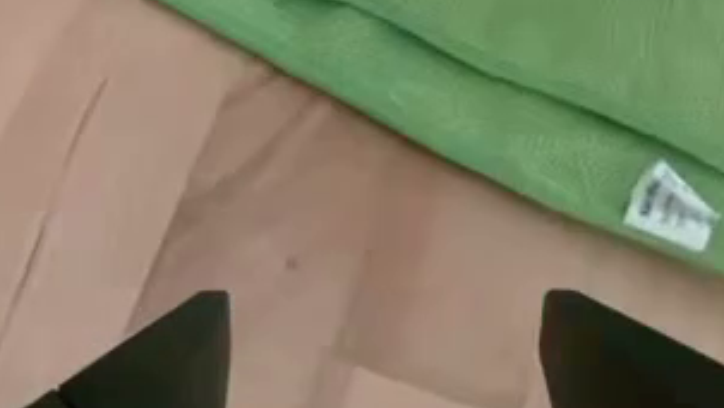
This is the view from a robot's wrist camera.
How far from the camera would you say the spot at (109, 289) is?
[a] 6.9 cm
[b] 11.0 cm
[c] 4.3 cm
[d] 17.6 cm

d

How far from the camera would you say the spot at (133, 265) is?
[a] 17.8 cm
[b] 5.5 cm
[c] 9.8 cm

a

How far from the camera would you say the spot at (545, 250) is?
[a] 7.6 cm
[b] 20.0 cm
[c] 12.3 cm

b

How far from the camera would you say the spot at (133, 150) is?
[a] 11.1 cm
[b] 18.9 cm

b

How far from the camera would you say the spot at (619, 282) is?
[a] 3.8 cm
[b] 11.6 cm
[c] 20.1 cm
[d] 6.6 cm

c

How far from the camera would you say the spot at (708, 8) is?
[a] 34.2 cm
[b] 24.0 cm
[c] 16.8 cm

b

